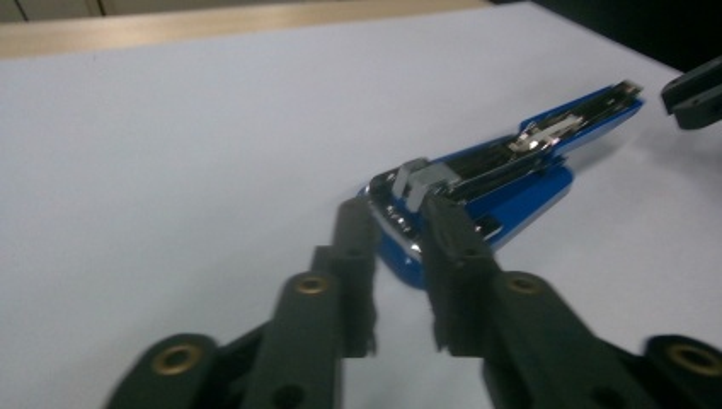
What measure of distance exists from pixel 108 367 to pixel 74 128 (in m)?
0.118

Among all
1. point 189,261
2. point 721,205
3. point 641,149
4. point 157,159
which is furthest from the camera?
point 641,149

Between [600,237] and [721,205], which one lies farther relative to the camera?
[721,205]

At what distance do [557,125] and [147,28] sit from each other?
0.259m

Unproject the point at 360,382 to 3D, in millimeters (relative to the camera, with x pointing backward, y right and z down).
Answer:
(-122, 0, 59)

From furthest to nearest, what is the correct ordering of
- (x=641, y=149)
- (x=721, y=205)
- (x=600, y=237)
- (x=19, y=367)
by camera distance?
1. (x=641, y=149)
2. (x=721, y=205)
3. (x=600, y=237)
4. (x=19, y=367)

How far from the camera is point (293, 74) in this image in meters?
0.237

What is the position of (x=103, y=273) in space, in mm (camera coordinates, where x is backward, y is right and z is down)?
(-129, -91, 24)

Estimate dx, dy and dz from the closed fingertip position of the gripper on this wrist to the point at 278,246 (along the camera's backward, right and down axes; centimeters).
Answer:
(-3.7, -4.3, 0.9)

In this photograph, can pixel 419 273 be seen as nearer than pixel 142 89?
Yes

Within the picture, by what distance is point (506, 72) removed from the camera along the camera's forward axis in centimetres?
30.1

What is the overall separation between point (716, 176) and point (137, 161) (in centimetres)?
36.2

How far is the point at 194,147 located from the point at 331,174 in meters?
0.067

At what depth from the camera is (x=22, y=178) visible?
5.80 inches

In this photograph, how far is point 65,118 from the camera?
0.566 feet

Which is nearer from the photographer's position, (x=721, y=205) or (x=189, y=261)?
(x=189, y=261)

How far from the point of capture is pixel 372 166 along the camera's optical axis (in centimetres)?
19.3

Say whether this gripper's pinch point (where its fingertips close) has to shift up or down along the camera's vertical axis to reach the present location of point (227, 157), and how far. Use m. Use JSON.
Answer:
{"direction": "up", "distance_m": 0.030}

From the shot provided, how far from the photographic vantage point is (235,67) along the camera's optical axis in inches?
8.98

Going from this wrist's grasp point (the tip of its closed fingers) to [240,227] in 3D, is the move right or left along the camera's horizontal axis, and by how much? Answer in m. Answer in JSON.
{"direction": "left", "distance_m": 0.059}

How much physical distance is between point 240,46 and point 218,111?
0.237 ft

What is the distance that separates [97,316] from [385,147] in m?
0.149

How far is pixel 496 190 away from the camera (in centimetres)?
18.1

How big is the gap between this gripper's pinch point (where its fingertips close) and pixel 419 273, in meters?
0.037

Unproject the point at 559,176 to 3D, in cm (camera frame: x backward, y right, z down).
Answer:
(-20.5, 11.0, -1.6)

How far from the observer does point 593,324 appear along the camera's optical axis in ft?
0.507

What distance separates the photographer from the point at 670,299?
17.3 centimetres
